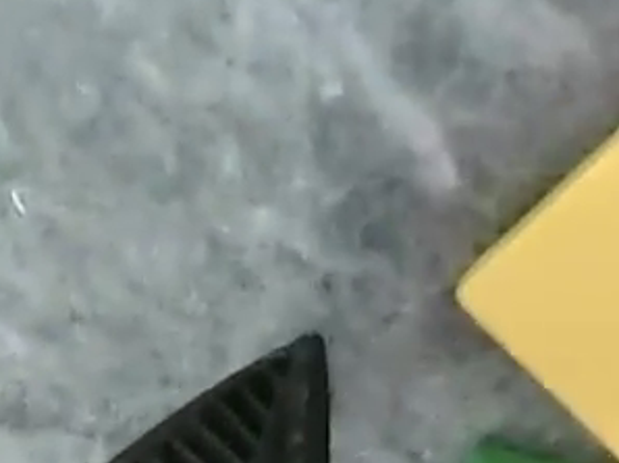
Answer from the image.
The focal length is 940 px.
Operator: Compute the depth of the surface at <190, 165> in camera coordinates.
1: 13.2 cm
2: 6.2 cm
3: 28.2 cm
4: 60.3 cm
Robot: 1
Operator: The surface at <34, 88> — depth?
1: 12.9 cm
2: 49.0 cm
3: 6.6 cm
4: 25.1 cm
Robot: 1
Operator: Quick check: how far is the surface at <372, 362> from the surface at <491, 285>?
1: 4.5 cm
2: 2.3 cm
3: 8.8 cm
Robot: 2
